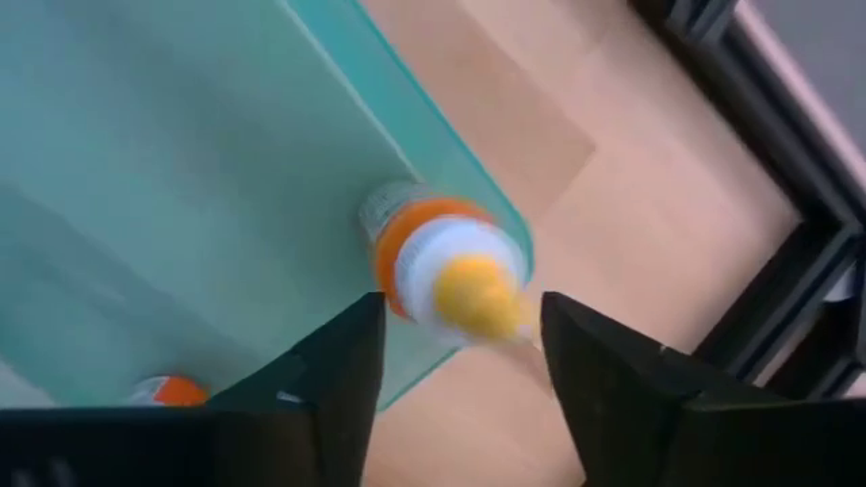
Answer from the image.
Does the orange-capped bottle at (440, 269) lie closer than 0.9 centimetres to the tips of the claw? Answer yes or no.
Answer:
No.
